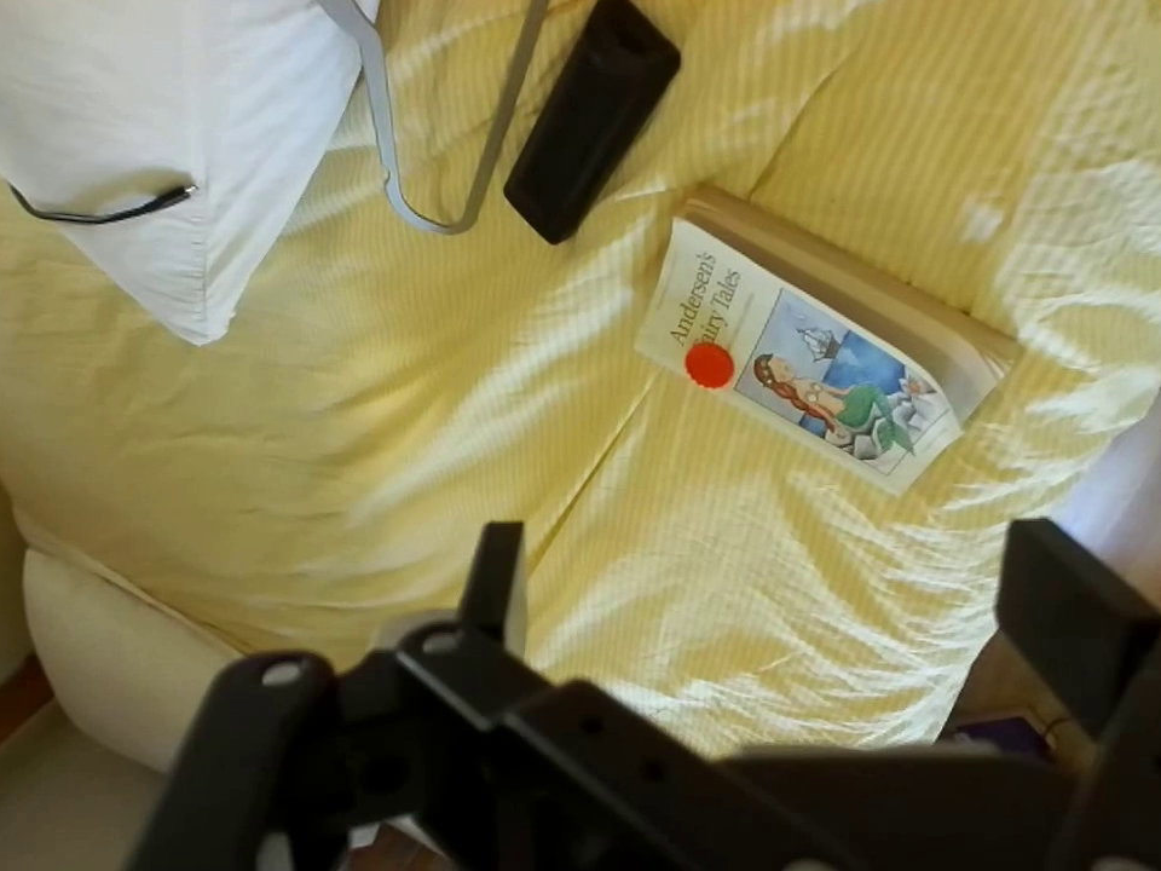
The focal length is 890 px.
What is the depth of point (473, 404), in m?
0.723
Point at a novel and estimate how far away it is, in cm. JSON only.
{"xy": [853, 361], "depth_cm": 50.5}
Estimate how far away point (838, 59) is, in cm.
41.4
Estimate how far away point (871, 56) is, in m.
0.410
